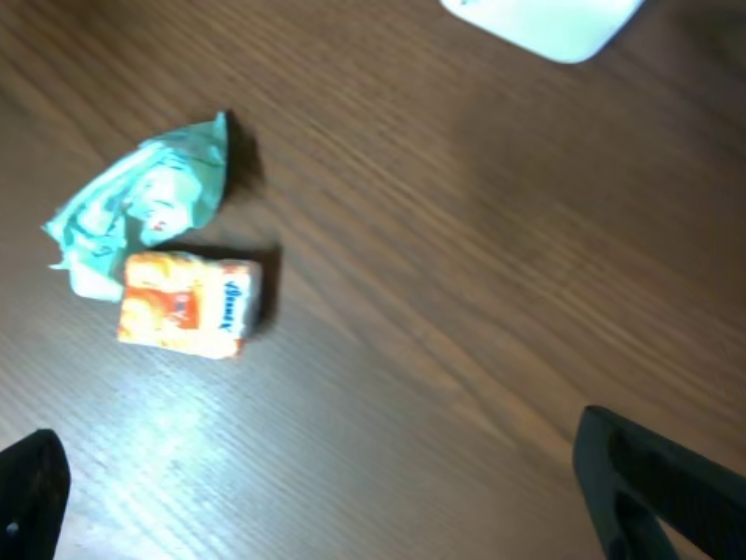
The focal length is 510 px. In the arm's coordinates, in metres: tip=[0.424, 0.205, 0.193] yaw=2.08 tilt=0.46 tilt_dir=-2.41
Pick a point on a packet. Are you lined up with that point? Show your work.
Packet: at (191, 296)
Where the gripper would land: (345, 346)
Gap right in the image ≈ -0.082 m
Gap up in the image ≈ 0.028 m
Image right, in the arm's axes = (cos(yaw), sin(yaw)) = (cos(2.08), sin(2.08)) = (-0.487, 0.873)
Image up, in the arm's axes = (-sin(yaw), cos(yaw)) = (-0.873, -0.487)
Move = gap right × image right + gap up × image up = -0.082 × (-0.487, 0.873) + 0.028 × (-0.873, -0.487) = (0.015, -0.085) m
Target = tip + move = (0.424, 0.205) + (0.015, -0.085) = (0.439, 0.120) m
Distance to move = √(0.015² + (-0.085)²) = 0.086 m
Lined up (within 0.02 m)? 0.086 ≥ 0.02, so no
